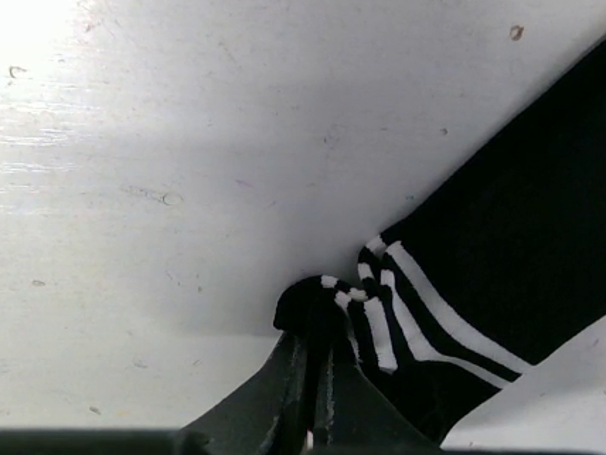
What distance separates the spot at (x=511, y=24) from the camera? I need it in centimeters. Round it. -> Maybe 10 centimeters.
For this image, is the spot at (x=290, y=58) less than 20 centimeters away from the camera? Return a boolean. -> True
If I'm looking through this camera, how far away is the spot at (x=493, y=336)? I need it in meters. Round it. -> About 0.16 meters from the camera.
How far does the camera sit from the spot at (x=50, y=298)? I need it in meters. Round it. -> It's 0.13 meters away.
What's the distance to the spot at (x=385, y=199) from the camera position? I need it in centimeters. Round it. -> The depth is 13 centimeters.
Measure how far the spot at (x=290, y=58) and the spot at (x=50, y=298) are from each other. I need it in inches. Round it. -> Best guess: 3 inches.
